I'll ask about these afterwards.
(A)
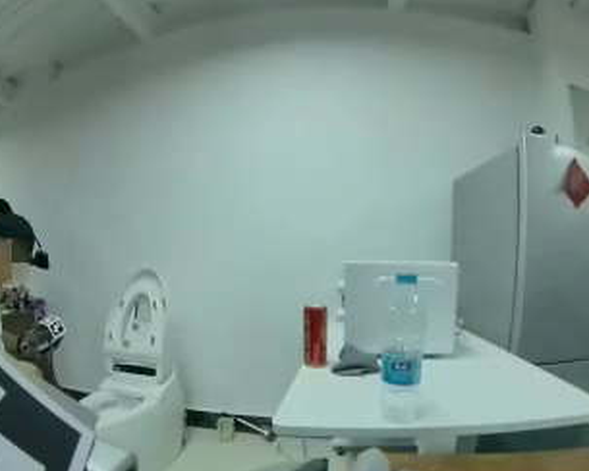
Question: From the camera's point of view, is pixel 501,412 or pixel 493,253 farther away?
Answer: Pixel 493,253

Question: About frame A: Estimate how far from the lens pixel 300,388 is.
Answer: 50.8 cm

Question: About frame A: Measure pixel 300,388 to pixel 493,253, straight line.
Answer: 94.3 cm

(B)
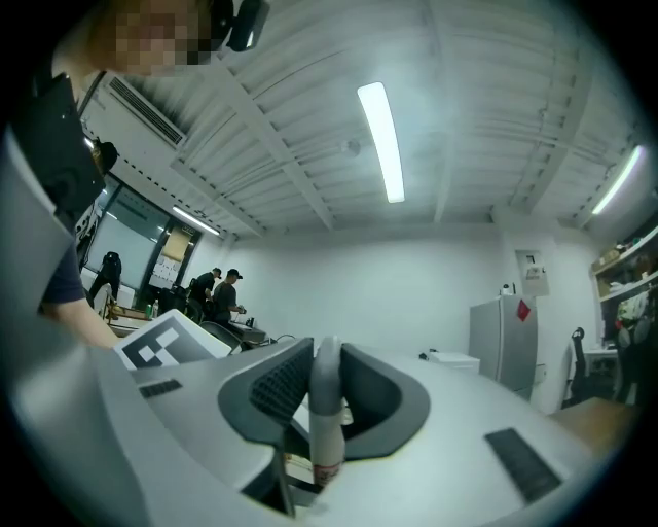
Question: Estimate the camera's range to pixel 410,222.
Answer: 218.1 cm

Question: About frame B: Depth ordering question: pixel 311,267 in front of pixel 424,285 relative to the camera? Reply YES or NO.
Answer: NO

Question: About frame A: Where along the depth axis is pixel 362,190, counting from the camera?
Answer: 154.7 cm

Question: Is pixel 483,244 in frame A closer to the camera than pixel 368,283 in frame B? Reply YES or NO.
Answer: YES

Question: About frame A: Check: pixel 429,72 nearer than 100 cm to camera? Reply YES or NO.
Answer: NO

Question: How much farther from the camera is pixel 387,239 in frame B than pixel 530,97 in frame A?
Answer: 81.3 cm

